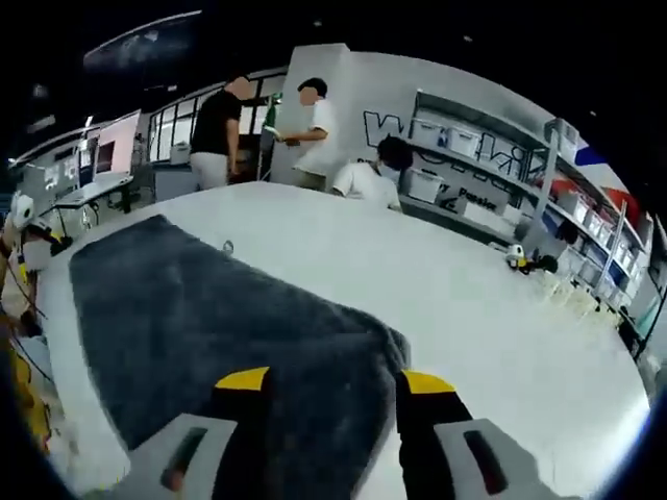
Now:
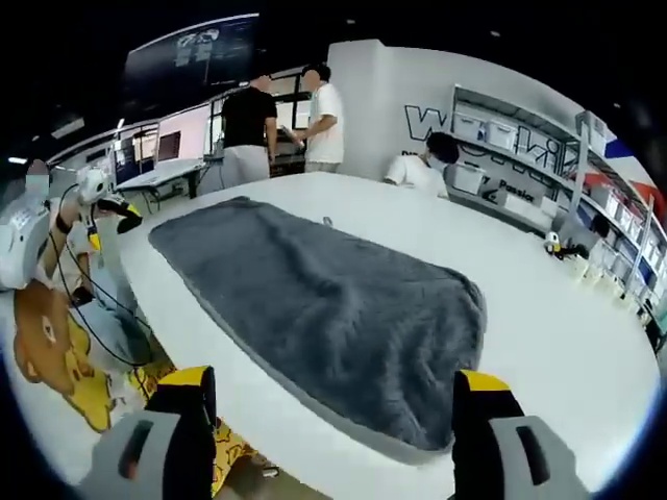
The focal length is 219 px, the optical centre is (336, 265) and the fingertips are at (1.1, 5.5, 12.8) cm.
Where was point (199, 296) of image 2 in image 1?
[84, 347]
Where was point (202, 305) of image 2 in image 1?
[85, 357]
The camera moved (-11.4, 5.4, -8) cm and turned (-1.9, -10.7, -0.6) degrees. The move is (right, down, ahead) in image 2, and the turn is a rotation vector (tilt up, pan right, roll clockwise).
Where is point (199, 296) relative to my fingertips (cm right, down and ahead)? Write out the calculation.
Same point in image 1: (84, 347)
Lens distortion: too large to triangulate
Estimated depth ≈ 25.9 cm
Right of the camera ≈ -19.0 cm
Down from the camera ≈ 4.3 cm
Offset = (right, down, depth) − fingertips = (-19.0, 4.3, 25.9) − (1.1, 5.5, 12.8) = (-20.1, -1.2, 13.1) cm
Between the fingers? no
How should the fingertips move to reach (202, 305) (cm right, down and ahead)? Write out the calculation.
Same point in image 1: (85, 357)
Lens distortion: too large to triangulate
Estimated depth ≈ 25.0 cm
Right of the camera ≈ -17.9 cm
Down from the camera ≈ 5.4 cm
Offset = (right, down, depth) − fingertips = (-17.9, 5.4, 25.0) − (1.1, 5.5, 12.8) = (-19.0, -0.1, 12.2) cm
Between the fingers? no
